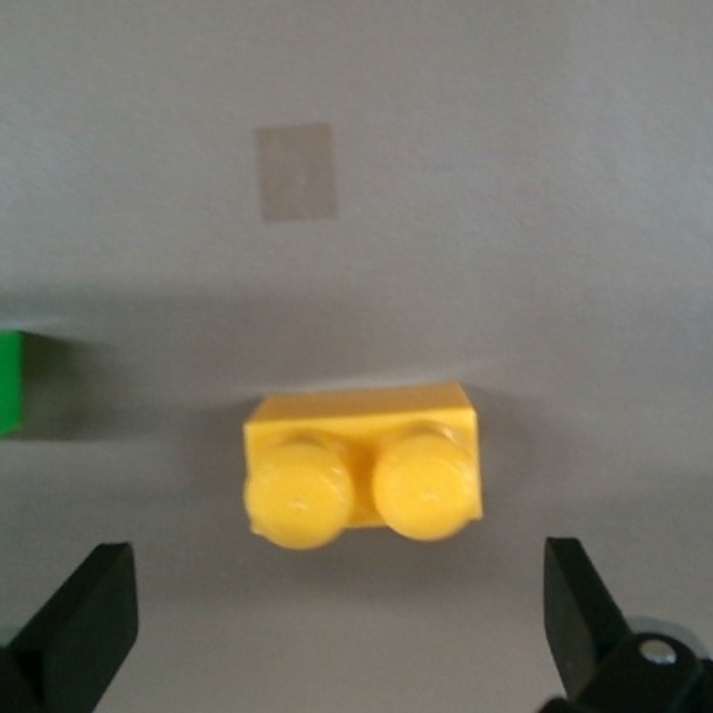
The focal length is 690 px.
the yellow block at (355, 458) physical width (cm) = 4
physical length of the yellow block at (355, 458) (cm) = 6
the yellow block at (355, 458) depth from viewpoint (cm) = 18
